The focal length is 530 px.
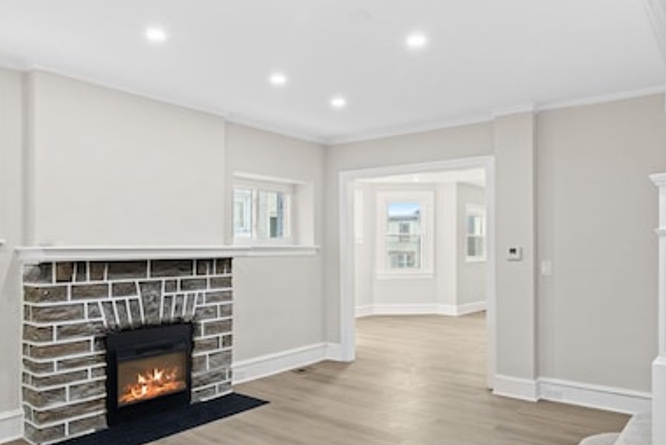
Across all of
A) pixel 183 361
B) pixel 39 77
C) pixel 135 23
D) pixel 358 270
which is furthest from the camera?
pixel 358 270

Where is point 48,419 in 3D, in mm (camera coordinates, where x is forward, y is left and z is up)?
(3295, 1863, -1290)

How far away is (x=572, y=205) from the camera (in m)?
4.55

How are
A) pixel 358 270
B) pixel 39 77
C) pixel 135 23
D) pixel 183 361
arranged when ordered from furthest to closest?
1. pixel 358 270
2. pixel 183 361
3. pixel 39 77
4. pixel 135 23

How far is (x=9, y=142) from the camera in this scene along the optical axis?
11.4 feet

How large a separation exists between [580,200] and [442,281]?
596 cm

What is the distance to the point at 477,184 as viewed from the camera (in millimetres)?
10838

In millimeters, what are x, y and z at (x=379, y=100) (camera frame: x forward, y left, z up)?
(4560, -382, 1015)

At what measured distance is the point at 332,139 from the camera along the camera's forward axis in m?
6.03

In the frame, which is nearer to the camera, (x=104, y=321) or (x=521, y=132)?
(x=104, y=321)

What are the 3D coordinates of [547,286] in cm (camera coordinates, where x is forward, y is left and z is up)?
(464, -184, -56)

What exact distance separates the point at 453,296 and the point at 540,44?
7.28 metres

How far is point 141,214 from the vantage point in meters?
4.14

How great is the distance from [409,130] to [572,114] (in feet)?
4.99

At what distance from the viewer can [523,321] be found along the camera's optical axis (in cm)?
465

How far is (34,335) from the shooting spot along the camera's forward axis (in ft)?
10.9

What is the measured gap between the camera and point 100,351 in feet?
11.9

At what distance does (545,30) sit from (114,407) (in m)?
3.72

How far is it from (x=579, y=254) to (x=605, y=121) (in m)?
1.09

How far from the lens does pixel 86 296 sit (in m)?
3.55

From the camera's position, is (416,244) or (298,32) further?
(416,244)

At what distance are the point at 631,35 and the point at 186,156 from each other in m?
3.30
